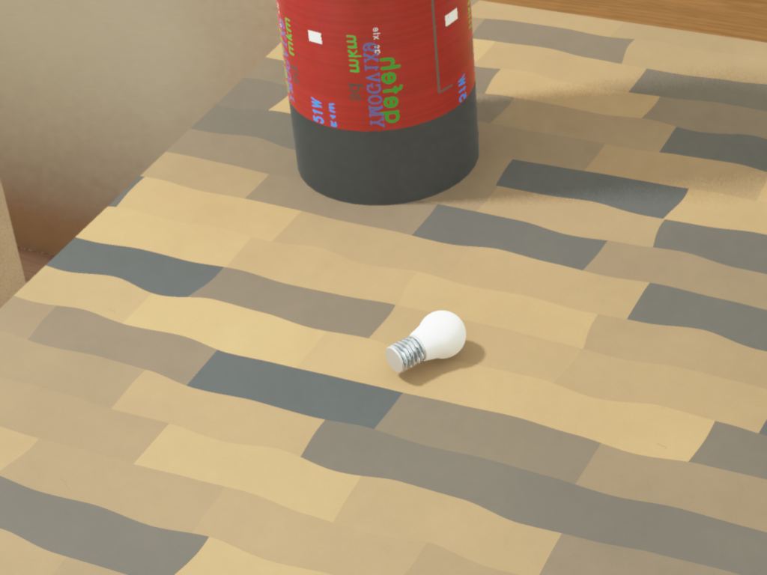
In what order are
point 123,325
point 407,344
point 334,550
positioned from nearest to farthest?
point 334,550, point 407,344, point 123,325

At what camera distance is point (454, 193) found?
834 mm

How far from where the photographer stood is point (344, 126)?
809mm

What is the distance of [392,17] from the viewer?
30.52 inches

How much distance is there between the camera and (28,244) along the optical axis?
244.5 centimetres

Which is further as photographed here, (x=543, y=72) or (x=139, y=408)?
(x=543, y=72)

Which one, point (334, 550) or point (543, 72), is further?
point (543, 72)

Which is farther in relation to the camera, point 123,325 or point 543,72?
point 543,72

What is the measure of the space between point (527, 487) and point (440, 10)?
0.755 ft

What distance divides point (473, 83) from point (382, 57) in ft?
0.21

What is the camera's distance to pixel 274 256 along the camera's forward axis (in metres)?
0.80

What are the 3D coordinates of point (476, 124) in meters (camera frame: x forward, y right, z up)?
(0.846, 0.043, 0.077)

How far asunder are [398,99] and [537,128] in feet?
0.34

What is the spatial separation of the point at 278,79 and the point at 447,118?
5.86 inches

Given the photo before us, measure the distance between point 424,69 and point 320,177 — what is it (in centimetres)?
7.8

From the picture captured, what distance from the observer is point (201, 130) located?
90.0 cm

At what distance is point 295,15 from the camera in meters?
0.79

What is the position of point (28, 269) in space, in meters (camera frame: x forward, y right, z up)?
(2.418, -0.477, 0.024)

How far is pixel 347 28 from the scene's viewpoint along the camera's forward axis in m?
0.78

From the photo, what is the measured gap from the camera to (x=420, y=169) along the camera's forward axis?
2.700ft

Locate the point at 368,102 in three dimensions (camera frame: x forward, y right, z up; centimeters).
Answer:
(79.9, -0.7, 8.2)

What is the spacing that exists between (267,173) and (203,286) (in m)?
0.09

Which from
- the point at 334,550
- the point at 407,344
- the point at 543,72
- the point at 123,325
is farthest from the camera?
the point at 543,72
